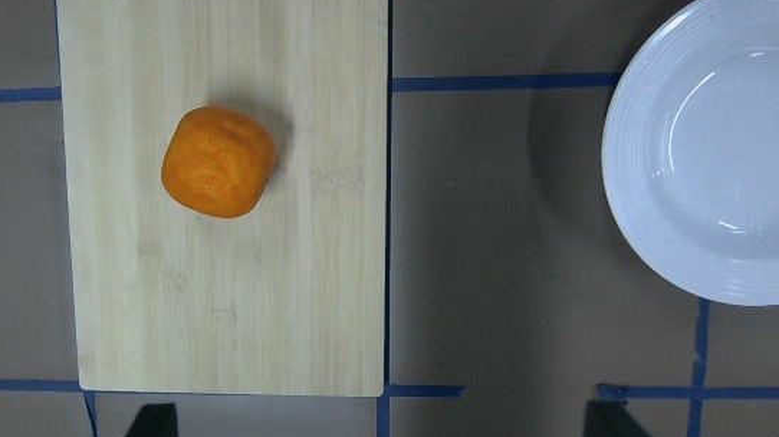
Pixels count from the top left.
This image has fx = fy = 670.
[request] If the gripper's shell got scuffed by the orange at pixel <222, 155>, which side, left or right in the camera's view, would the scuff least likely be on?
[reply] right
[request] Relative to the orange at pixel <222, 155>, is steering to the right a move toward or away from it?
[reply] away from
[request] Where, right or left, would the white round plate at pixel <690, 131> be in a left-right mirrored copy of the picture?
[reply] left
